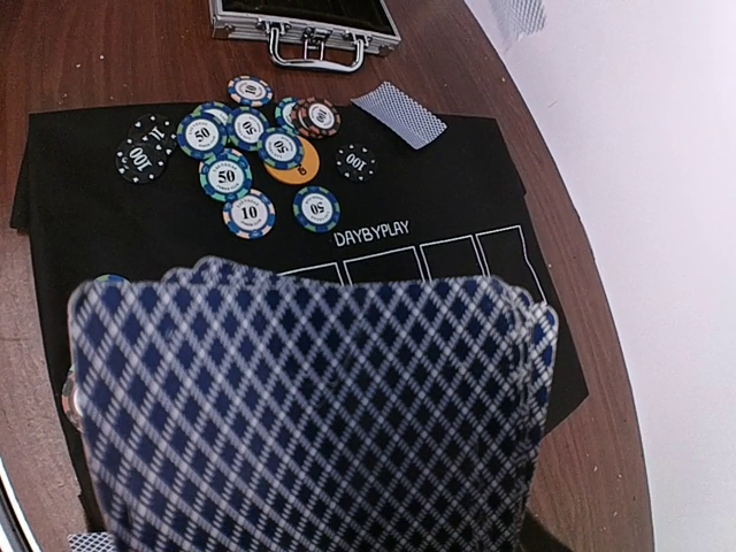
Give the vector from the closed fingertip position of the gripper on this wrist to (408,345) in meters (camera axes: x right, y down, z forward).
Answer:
(0.003, -0.045, -0.040)

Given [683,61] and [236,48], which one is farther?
[683,61]

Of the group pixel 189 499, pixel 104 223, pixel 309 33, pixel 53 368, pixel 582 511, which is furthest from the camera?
pixel 582 511

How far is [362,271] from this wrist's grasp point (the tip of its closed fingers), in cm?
22.8

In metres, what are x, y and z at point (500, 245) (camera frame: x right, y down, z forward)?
(0.136, -0.030, 0.403)

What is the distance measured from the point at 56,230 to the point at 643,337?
69.3 centimetres

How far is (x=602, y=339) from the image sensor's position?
48.6 centimetres

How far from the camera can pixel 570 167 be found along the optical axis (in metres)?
0.537

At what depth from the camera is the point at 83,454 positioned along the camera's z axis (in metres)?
0.174

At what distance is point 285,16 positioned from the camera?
1.015ft

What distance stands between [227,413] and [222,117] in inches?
11.48

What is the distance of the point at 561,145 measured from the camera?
21.28 inches

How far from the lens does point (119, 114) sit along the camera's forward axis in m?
0.231

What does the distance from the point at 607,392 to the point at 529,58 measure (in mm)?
530

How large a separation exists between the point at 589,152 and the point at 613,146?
4.1 cm

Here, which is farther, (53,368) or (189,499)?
(53,368)

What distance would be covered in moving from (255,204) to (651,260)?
1.708 feet

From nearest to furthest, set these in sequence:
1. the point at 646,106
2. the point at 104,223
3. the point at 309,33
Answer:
the point at 104,223 → the point at 309,33 → the point at 646,106

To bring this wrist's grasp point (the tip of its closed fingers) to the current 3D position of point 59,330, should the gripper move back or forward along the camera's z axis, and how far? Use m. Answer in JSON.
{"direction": "forward", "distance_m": 0.094}

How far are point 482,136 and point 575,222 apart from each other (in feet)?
0.703

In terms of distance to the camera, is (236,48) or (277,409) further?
(236,48)

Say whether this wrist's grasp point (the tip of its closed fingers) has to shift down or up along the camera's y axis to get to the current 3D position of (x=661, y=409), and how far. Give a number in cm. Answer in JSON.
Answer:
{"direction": "down", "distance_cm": 16.0}

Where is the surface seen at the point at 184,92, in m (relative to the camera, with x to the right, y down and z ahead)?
(-0.157, -0.150, 0.274)

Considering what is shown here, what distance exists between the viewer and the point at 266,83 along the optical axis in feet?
1.027

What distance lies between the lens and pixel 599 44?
0.440m

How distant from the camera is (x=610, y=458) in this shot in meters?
0.436

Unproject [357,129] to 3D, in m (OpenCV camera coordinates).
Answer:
(-0.015, -0.134, 0.347)
